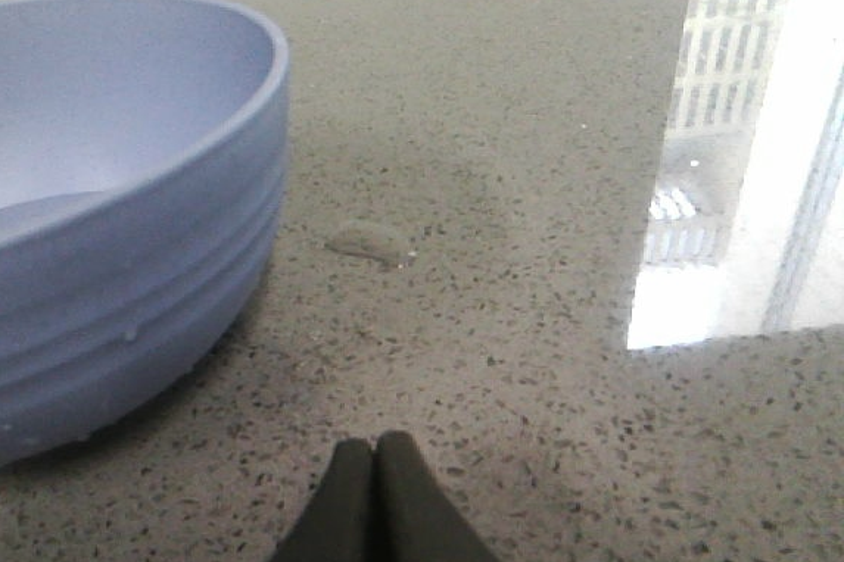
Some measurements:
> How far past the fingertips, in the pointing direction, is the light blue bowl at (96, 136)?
About 5.1 inches.
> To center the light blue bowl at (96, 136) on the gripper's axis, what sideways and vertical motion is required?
3.4 inches to the left, 1.5 inches up.
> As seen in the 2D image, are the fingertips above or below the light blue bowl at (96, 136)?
Below.
